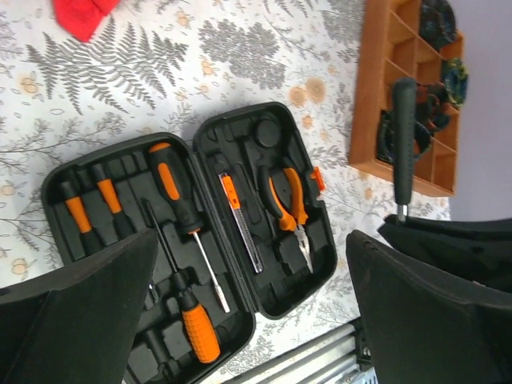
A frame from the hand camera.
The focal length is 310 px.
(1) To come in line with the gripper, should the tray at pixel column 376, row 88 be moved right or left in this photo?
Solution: left
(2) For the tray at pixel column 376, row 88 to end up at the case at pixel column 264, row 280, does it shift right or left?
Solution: left
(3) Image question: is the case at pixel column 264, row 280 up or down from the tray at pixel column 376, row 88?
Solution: down
